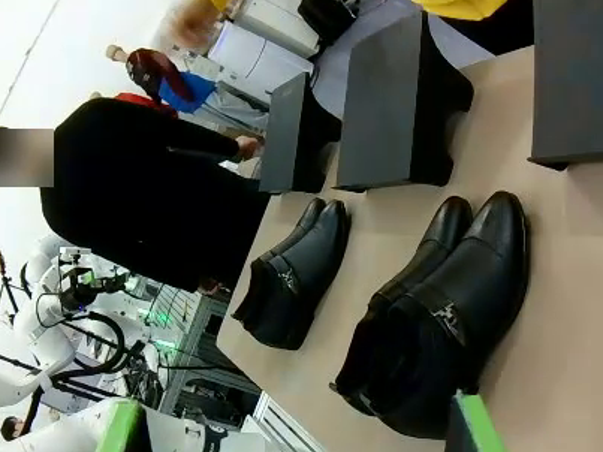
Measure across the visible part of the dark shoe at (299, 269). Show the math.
Actual span ≈ 26.2 cm
Edges: (263, 344), (332, 202)
Span in pixels = √((332 − 263)² + (344 − 202)²) = 158 px
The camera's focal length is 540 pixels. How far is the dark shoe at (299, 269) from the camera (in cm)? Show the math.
Depth = focal length × actual span ÷ span in pixels = 540 × 26.2 ÷ 158 = 89.5 cm
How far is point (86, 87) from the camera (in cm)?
528.9
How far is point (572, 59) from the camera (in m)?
0.43
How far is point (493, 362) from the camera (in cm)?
51.3
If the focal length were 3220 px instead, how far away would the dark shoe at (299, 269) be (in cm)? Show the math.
Depth = focal length × actual span ÷ span in pixels = 3220 × 26.2 ÷ 158 = 533.9 cm
